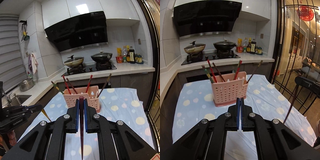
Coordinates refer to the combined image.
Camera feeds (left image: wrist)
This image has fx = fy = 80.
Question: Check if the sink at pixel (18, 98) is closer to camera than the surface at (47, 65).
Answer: yes

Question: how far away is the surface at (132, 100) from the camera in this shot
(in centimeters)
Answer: The range from the camera to the surface at (132, 100) is 39.1 cm.

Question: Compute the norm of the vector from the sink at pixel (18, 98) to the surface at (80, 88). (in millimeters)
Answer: A string stretched from the sink at pixel (18, 98) to the surface at (80, 88) would measure 889 mm.

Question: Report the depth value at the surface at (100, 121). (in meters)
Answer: The estimated depth of the surface at (100, 121) from the camera is 0.064 m.

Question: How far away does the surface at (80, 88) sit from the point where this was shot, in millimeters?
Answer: In this image, the depth of the surface at (80, 88) is roughly 417 mm.

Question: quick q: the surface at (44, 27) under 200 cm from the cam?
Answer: yes

